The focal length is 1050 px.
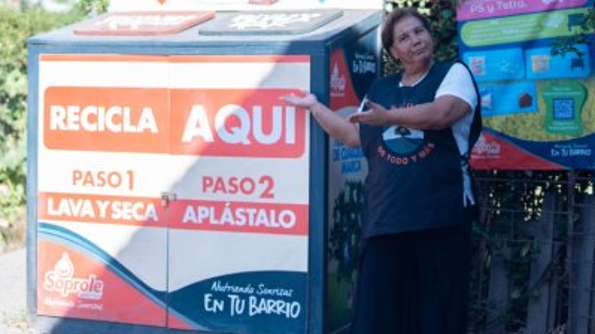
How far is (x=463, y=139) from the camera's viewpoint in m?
5.12

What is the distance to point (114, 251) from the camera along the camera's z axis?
5.94 metres

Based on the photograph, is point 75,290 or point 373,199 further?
point 75,290

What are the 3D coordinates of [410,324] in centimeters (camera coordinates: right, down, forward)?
(57, 79, 529)

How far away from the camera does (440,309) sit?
514 cm

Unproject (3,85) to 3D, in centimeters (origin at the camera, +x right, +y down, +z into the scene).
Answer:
(-282, -78, 1015)

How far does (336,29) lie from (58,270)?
2.14 meters

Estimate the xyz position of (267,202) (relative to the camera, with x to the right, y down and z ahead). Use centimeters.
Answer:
(-16, 18, 554)

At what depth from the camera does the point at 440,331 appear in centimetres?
516

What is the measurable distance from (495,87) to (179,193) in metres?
1.84

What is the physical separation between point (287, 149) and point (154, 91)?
0.85 m

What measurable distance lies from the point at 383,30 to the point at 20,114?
5.81 metres

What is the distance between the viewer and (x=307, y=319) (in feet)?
18.0

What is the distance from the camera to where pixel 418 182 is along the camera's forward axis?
4.97 meters

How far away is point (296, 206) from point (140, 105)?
107 cm

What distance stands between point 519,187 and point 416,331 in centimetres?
115

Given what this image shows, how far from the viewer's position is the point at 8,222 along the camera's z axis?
28.9 feet

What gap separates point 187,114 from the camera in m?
5.70

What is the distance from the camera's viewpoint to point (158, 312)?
582 cm
